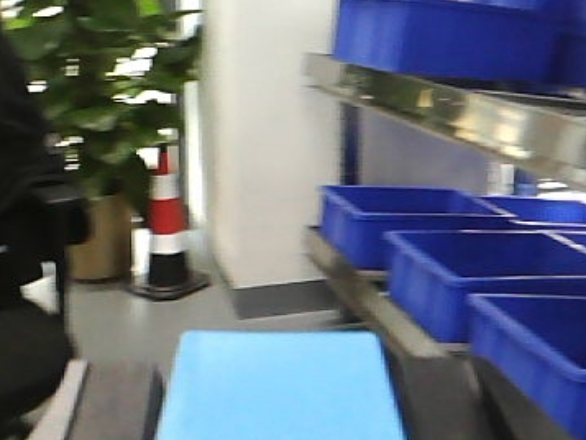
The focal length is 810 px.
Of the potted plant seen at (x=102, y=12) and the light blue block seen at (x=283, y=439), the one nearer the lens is the light blue block.
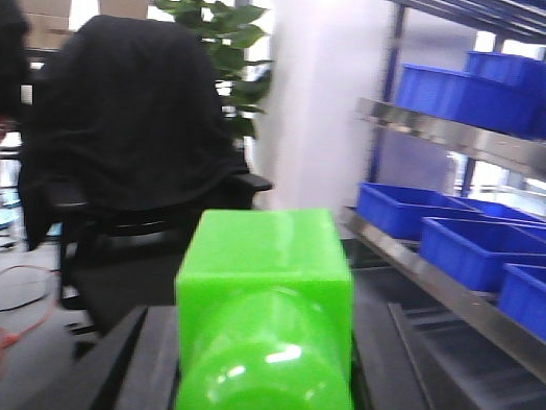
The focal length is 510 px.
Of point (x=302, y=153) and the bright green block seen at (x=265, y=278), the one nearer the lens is the bright green block seen at (x=265, y=278).
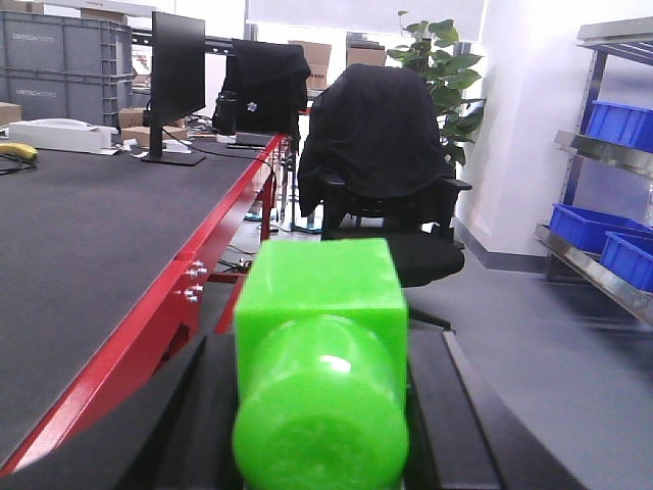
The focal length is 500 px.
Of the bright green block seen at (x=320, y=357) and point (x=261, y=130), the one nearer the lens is the bright green block seen at (x=320, y=357).
